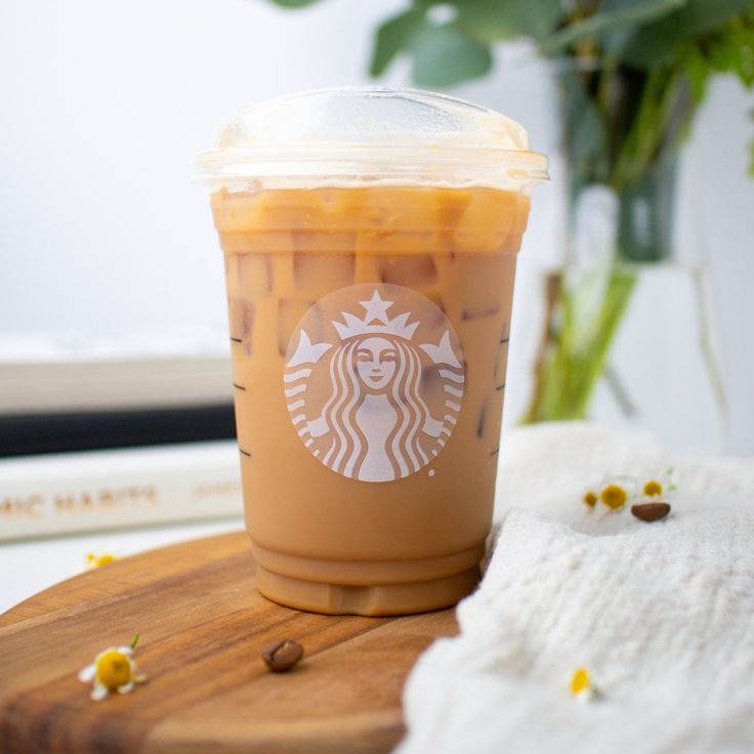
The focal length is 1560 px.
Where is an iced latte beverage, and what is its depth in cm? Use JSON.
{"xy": [368, 338], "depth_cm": 44.4}
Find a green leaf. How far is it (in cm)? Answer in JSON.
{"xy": [447, 55], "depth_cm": 71.7}
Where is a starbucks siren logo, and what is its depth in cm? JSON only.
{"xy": [374, 382], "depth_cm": 44.5}
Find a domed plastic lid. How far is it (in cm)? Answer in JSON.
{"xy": [374, 142], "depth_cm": 44.3}
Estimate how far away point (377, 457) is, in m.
0.45
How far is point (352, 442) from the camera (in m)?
0.45
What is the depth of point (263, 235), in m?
0.45
